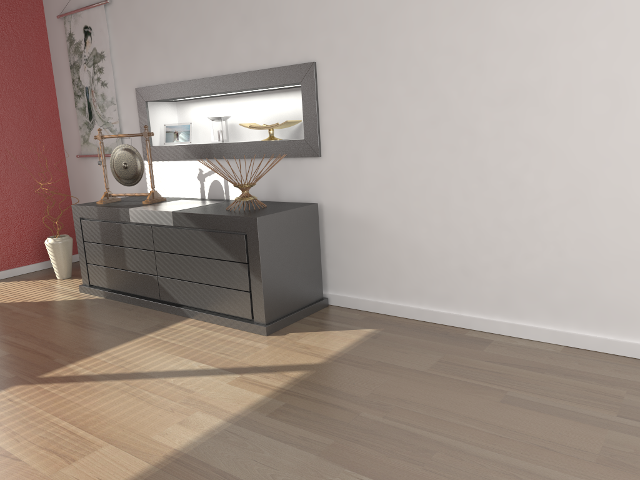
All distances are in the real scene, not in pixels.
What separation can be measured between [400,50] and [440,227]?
890 millimetres

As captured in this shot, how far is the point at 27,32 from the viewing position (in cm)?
438

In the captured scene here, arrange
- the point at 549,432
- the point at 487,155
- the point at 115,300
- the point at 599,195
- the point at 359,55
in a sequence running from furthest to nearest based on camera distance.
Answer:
the point at 115,300, the point at 359,55, the point at 487,155, the point at 599,195, the point at 549,432

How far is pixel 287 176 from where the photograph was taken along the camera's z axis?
10.8 feet

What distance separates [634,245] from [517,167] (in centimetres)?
57

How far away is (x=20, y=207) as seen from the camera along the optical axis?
4436 millimetres

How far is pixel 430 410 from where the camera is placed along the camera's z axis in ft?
6.53

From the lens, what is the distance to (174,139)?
396cm

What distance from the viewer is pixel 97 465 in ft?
5.80

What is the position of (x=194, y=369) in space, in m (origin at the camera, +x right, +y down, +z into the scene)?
(-0.56, 0.57, 2.46)

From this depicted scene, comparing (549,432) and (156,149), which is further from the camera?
(156,149)

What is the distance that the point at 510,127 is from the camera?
246cm

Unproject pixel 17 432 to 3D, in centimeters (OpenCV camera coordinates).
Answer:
(-109, 70, 200)

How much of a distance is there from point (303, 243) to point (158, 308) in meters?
1.00

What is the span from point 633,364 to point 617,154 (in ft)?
2.81

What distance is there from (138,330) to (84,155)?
2.08 meters

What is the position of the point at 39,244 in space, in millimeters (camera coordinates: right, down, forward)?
(-2315, 39, 4577)

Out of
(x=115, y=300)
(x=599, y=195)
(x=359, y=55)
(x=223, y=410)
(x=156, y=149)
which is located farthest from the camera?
(x=156, y=149)

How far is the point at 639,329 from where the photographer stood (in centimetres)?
230

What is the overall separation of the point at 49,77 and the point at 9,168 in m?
0.82

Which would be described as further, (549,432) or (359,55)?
(359,55)

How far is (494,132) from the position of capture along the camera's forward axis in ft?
8.21
